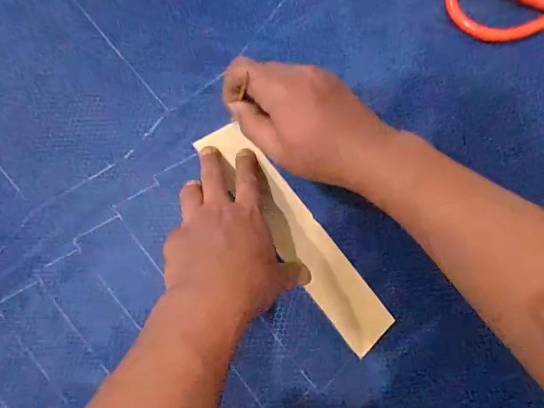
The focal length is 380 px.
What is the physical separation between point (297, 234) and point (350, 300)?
0.08 m

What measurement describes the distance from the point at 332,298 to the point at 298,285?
1.29 inches

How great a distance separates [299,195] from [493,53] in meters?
0.22

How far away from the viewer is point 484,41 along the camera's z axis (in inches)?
13.88

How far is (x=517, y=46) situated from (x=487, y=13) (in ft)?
0.13

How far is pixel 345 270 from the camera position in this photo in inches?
13.62

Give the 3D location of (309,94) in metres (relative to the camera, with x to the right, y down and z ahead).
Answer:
(0.025, -0.073, 0.260)

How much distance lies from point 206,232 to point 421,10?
0.957ft

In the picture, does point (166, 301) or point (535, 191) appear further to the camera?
point (535, 191)

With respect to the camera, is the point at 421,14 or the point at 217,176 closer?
the point at 217,176

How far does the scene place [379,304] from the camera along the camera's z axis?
338mm

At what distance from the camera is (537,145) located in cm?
36.1

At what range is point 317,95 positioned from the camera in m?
0.26

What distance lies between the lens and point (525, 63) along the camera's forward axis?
0.35 m

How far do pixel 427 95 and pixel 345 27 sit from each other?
10.4 centimetres

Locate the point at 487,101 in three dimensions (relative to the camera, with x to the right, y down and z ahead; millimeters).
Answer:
(204, -97, 362)

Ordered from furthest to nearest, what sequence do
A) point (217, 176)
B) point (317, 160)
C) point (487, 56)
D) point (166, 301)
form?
point (487, 56)
point (217, 176)
point (317, 160)
point (166, 301)

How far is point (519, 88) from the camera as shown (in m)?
0.36

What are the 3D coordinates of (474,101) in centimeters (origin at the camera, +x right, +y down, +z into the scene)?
(19.2, -9.7, 36.4)

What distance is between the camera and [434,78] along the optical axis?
0.37 metres

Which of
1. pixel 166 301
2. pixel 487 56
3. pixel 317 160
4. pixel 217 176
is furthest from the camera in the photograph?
pixel 487 56

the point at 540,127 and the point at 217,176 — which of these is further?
the point at 540,127

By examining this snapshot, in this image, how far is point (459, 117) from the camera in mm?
369
